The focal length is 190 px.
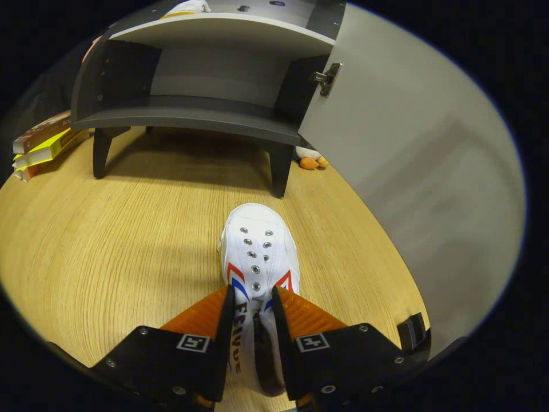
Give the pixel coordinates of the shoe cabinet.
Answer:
(204, 74)

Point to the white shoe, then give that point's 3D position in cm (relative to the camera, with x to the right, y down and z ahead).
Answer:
(258, 252), at (-1.3, 4.5, 15.4)

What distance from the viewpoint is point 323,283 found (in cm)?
21.7

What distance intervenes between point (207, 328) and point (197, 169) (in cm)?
30.0

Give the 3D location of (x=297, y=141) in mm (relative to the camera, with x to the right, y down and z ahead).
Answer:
(35, -105, 253)

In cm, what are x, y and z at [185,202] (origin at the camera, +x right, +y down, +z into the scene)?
(-12.5, -0.7, 24.4)

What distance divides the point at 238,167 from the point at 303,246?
0.703 feet

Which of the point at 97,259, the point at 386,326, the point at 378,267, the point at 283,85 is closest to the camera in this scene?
the point at 97,259

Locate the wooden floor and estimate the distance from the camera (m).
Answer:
[112,240], 0.154 m

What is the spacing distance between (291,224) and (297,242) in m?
0.038

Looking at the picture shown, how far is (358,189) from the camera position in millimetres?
155

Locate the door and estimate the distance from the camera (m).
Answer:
(409, 159), 0.106 m

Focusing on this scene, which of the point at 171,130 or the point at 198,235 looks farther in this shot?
the point at 171,130

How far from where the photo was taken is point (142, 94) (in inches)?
10.68

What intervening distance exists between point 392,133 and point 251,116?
23.0 centimetres

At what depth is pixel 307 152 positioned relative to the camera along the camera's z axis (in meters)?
0.450

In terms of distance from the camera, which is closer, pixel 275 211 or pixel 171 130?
pixel 275 211

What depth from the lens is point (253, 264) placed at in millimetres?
144

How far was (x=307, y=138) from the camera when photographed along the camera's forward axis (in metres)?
0.235

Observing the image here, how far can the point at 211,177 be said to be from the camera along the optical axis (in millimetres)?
307

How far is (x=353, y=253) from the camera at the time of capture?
281mm
